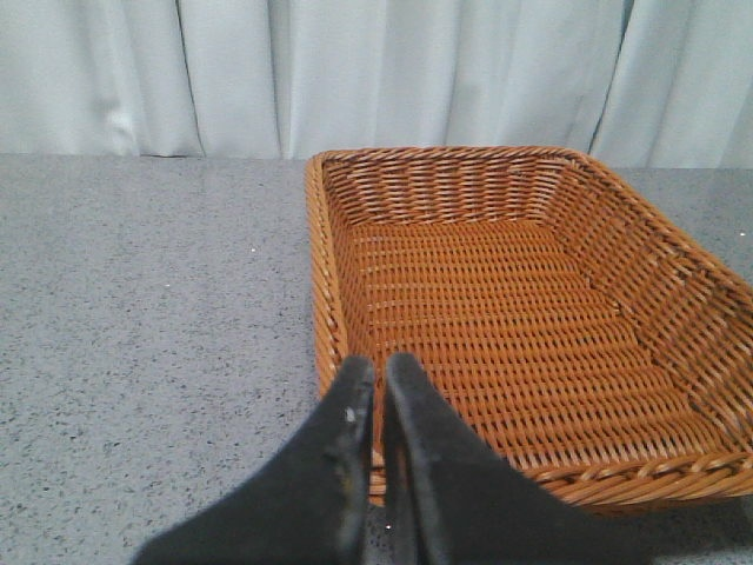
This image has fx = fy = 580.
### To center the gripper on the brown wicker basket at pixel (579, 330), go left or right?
right

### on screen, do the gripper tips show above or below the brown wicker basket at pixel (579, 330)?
below

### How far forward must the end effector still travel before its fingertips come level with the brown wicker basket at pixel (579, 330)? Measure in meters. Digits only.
0.236

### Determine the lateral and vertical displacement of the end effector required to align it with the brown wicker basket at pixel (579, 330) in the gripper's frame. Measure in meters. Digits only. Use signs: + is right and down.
[0.134, 0.102]

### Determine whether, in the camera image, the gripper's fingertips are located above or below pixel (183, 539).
above

